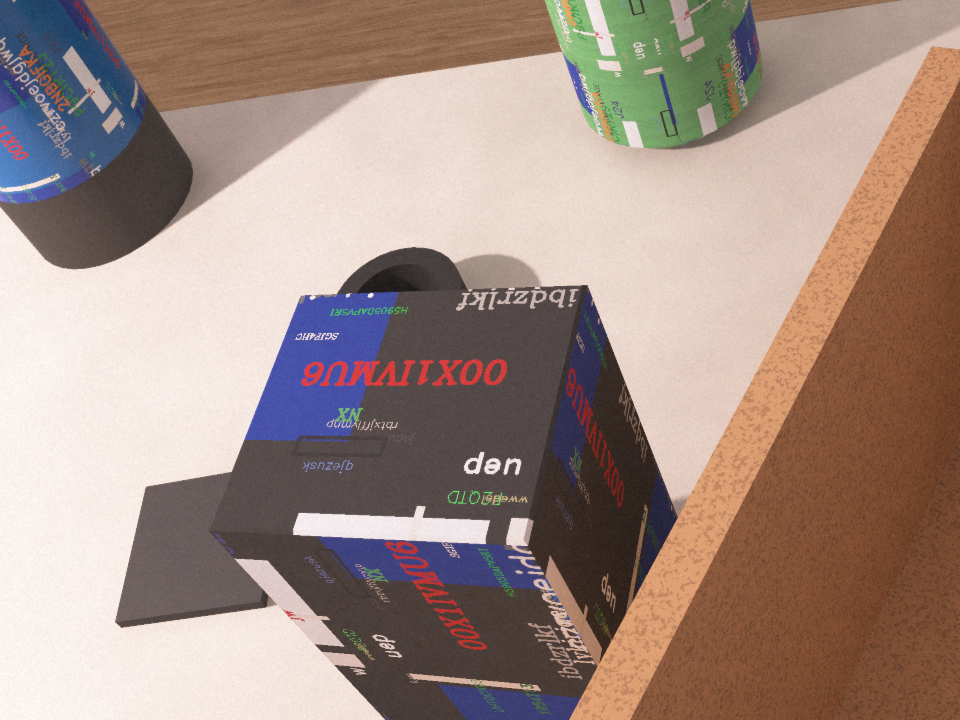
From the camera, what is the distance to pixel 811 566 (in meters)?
0.27

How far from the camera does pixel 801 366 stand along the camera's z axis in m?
0.24

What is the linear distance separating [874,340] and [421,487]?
0.326 ft

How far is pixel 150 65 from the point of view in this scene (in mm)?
2137

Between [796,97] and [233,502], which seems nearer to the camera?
[233,502]

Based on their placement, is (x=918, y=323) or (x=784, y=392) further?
(x=918, y=323)

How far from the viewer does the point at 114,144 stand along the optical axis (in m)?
0.50

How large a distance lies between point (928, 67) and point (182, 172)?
13.52 inches

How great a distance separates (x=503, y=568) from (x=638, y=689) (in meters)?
0.04

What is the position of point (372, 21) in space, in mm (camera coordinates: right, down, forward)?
(-170, -536, 2004)

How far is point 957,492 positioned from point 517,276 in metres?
0.17

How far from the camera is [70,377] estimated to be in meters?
0.49

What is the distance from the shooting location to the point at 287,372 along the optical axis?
0.915 feet

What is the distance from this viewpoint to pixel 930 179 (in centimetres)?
26.9

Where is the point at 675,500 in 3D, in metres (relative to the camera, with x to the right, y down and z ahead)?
(0.057, 0.041, 0.369)

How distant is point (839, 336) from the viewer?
245mm

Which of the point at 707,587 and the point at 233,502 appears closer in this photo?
the point at 707,587
